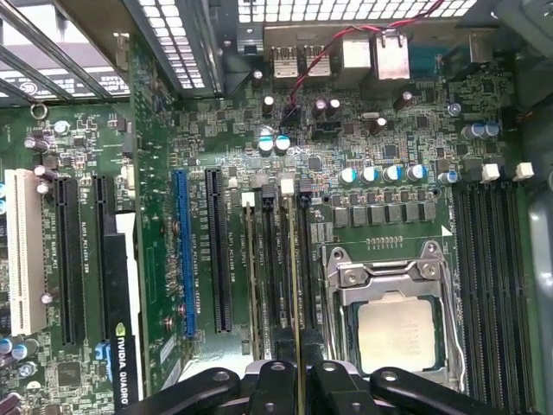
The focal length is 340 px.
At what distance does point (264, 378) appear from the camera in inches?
4.18

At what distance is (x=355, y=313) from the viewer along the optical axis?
0.192m

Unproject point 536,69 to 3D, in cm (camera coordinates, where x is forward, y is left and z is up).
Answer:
(19.3, -14.9, 8.1)

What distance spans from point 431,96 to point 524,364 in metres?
0.169

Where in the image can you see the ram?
(294, 277)

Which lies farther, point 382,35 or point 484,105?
point 484,105

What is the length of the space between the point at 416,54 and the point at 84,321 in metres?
0.240

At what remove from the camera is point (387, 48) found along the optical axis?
17.5 centimetres

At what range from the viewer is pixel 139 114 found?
0.129 meters

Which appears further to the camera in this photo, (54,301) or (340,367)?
(54,301)

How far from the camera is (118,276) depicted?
0.124m

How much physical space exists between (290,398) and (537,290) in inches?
7.46

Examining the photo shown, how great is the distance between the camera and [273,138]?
7.82 inches

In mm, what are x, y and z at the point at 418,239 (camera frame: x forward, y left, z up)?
(201, -85, -16)

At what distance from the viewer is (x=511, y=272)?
202 mm

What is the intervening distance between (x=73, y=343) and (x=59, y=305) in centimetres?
2.4

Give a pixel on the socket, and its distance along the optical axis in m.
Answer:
[393, 319], 0.192 m

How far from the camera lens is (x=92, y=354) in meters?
0.189

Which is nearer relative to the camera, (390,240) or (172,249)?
(172,249)
